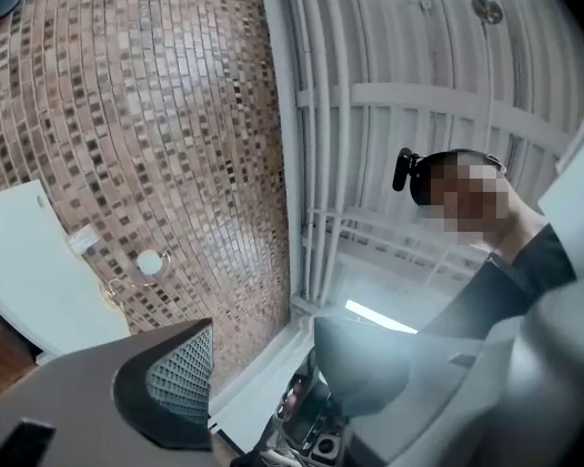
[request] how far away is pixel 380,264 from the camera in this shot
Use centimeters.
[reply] 188 cm or so.
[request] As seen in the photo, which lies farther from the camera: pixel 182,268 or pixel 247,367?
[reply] Pixel 247,367, by depth.
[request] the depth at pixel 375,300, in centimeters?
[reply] Close to 245 cm.
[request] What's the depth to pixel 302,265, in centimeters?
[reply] 261 cm or so.
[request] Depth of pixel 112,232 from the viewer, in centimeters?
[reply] 55 cm.
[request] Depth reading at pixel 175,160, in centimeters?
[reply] Depth: 73 cm.
